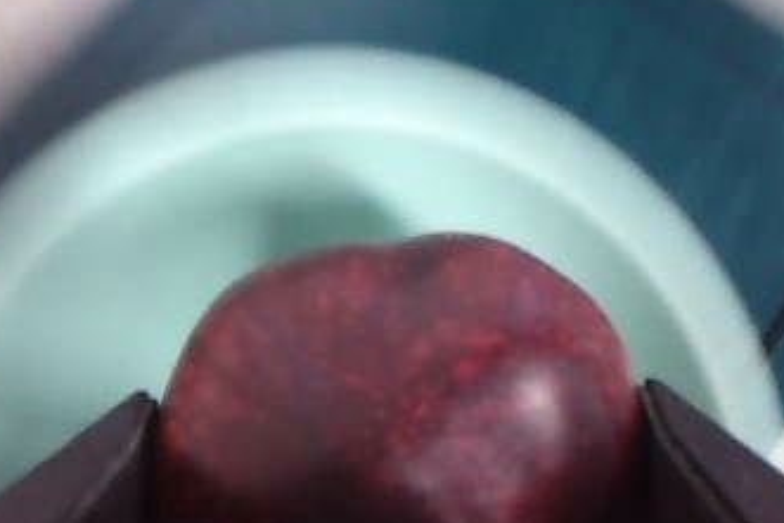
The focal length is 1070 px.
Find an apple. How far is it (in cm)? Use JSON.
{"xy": [396, 476], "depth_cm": 9.4}
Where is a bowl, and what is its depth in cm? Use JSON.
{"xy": [354, 128], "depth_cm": 19.5}
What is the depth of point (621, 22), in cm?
23.4
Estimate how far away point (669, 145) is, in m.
0.23
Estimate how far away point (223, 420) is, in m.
0.10
